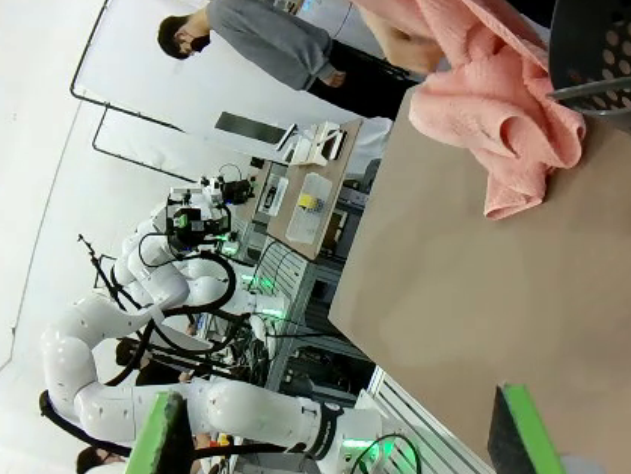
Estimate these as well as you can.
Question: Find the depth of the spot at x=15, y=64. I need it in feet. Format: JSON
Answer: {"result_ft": 11.5}

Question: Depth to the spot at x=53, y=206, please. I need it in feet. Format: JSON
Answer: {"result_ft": 12.5}

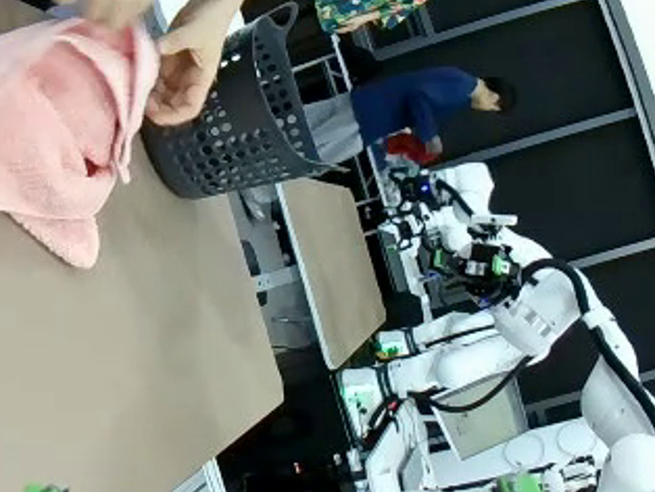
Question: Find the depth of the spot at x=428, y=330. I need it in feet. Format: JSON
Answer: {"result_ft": 10.1}

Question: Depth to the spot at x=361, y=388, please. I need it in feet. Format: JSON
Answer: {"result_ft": 7.4}

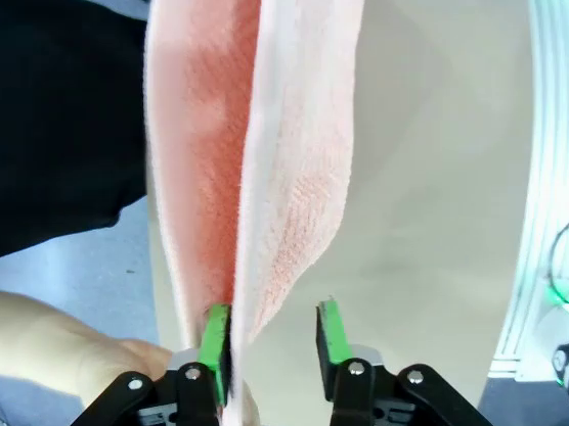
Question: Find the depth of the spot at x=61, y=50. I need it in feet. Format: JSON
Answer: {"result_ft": 1.3}

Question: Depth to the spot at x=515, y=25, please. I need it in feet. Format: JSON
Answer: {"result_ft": 1.4}

